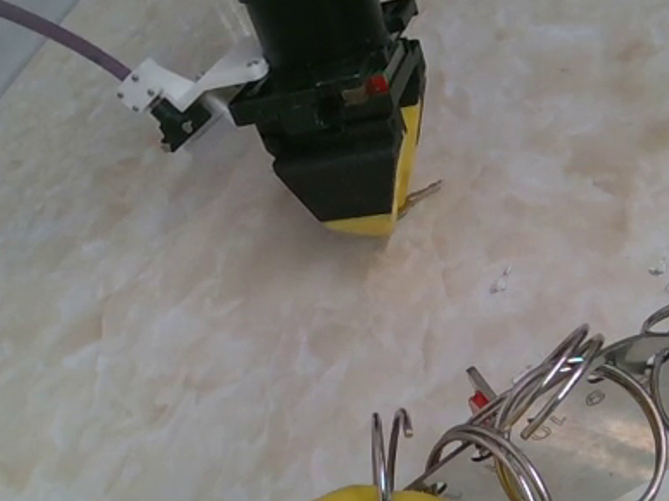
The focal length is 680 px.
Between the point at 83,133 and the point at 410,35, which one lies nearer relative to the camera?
the point at 410,35

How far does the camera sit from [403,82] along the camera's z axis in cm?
30.4

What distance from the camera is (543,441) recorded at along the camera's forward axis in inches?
4.33

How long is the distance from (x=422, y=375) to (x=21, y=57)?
21.72 inches

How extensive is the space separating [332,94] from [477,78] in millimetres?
170

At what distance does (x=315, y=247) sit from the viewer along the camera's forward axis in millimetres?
384

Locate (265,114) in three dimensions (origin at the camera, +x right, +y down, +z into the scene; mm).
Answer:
(-28, -57, 291)

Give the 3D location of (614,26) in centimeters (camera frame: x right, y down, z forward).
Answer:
(17.0, -13.6, 40.5)

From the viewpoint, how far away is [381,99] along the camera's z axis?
28.4 cm

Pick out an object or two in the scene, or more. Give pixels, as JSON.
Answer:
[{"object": "keyring", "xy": [386, 455]}]

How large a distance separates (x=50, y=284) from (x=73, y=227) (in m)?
0.05

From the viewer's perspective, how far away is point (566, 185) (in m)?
0.35

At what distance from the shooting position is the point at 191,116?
33.9cm

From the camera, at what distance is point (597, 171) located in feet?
1.13

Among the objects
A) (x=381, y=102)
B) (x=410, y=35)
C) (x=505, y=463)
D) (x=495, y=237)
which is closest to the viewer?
(x=505, y=463)

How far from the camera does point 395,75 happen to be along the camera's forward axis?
29.1 cm

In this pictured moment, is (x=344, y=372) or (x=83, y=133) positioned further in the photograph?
(x=83, y=133)

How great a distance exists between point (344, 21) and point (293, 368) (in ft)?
0.54
